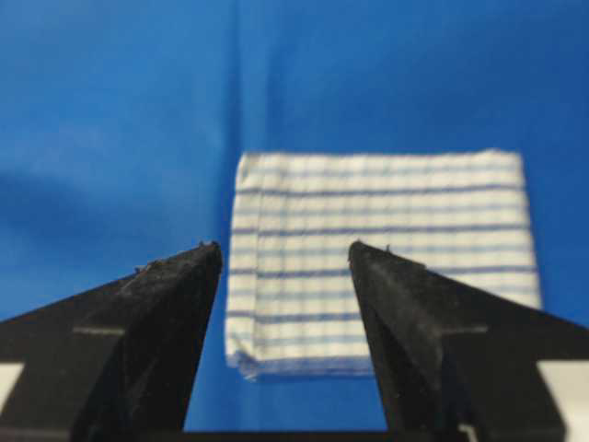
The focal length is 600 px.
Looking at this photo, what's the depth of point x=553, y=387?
3.0 inches
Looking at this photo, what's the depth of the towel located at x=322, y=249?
14.2 inches
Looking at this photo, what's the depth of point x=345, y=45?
16.6 inches
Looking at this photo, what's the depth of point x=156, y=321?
4.0 inches
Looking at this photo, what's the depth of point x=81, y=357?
3.2 inches
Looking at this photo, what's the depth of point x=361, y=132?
15.5 inches
